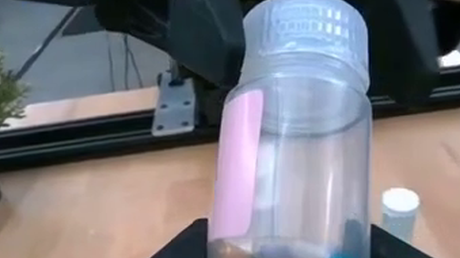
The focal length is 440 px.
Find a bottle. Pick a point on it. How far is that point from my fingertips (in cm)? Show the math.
Where the fingertips would meet: pixel (280, 245), depth ≈ 11.0 cm
Bottle: pixel (288, 219), depth ≈ 7.8 cm
Ahead = object depth − fingertip depth = 7.8 − 11.0 = -3.2 cm
Right of the fingertips ≈ -0.1 cm
Down from the fingertips ≈ -1.0 cm
Total distance = √(ahead² + right² + down²) = √((-3.2)² + (-0.1)² + (-1.0)²) = 3.4 cm
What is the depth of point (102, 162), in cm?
53.0
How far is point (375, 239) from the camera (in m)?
0.09
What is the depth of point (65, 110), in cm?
64.8
